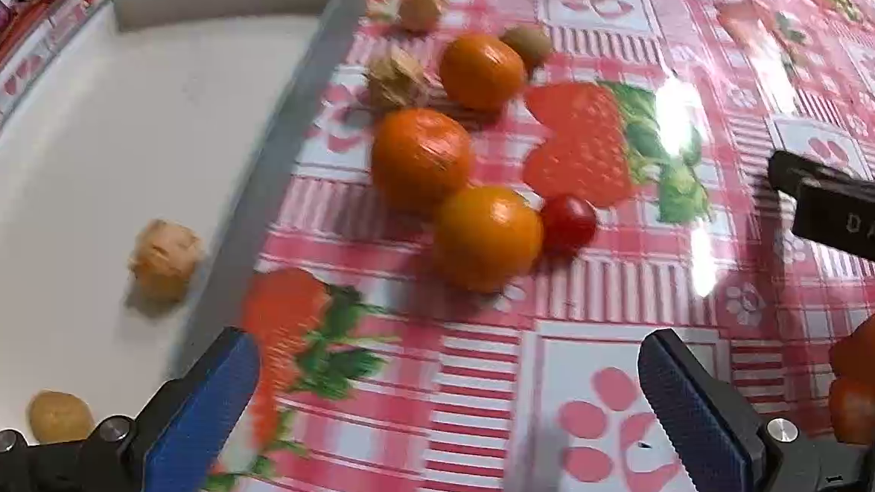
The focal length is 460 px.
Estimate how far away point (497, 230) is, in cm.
13.5
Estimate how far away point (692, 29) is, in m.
0.246
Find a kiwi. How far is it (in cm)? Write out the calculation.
Position in the image: (527, 44)
Edge pixels: (515, 25), (545, 63)
Apparent size = √((545 − 515)² + (63 − 25)²) = 48 px
True size ≈ 2.3 cm
Distance = focal length × true size / apparent size = 460 × 2.3 / 48 = 22.0 cm
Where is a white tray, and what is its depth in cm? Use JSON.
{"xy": [71, 152], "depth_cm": 20.2}
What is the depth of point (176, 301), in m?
0.152
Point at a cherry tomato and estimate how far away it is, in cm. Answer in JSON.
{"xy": [568, 222], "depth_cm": 15.2}
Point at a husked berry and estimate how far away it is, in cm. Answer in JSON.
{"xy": [164, 259], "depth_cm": 13.7}
